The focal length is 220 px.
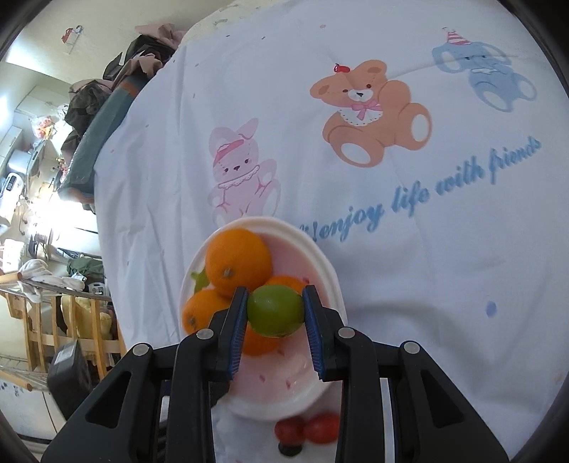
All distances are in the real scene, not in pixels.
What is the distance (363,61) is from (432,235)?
203mm

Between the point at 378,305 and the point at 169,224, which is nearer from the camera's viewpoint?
the point at 378,305

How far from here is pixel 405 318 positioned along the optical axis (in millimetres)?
127

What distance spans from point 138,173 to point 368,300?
46.8cm

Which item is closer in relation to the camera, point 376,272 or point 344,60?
point 376,272

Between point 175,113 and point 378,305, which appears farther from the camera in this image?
point 175,113

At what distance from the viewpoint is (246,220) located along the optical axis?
0.683 ft

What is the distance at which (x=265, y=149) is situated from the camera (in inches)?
9.15

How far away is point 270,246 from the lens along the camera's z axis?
0.200 meters

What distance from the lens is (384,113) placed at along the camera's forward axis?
158 millimetres

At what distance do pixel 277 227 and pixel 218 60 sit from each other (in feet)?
1.331

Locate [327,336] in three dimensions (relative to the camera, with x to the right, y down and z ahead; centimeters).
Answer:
(2.0, 3.9, 7.8)

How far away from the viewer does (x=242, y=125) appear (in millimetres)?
261

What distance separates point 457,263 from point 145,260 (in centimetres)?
39.9

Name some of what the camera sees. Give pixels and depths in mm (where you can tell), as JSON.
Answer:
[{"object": "dark small fruit", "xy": [290, 449]}, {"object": "plate", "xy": [331, 278], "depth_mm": 150}]

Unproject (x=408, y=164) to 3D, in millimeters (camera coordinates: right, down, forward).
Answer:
(104, -57, 143)

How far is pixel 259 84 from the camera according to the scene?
26.0 cm

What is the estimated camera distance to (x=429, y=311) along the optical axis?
4.60 inches
